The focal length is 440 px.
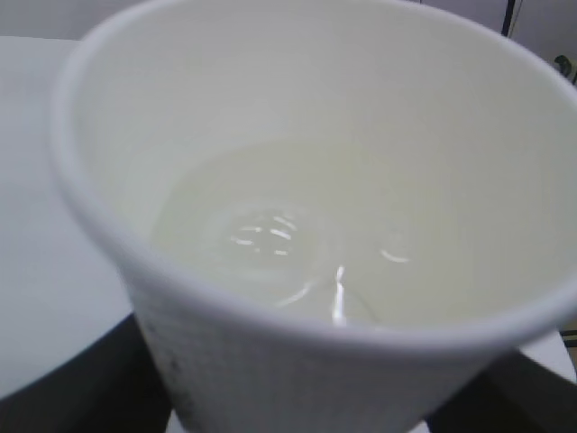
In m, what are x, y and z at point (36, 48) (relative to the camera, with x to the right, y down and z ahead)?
(-0.294, -0.179, 0.522)

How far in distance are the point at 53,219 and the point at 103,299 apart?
83 mm

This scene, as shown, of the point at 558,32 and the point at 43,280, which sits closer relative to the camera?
the point at 43,280

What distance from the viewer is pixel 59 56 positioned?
0.504m

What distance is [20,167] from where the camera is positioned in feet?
1.103

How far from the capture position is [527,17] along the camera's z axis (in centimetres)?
94.3

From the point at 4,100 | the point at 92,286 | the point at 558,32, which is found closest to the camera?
the point at 92,286

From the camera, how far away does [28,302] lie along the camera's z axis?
0.240 meters

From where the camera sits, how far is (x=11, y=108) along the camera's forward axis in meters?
0.405

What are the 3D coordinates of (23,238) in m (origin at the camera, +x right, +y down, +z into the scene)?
(-0.164, 0.023, 0.278)

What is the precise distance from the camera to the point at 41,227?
286mm

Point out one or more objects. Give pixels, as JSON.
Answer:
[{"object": "water", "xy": [280, 244]}]

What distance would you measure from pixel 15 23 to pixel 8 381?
1.600 feet

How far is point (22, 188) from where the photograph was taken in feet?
1.040

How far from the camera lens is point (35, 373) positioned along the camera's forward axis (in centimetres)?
20.9

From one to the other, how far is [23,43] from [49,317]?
43.1 cm

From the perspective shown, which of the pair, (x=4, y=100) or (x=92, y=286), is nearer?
(x=92, y=286)

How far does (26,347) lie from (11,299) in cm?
3.7
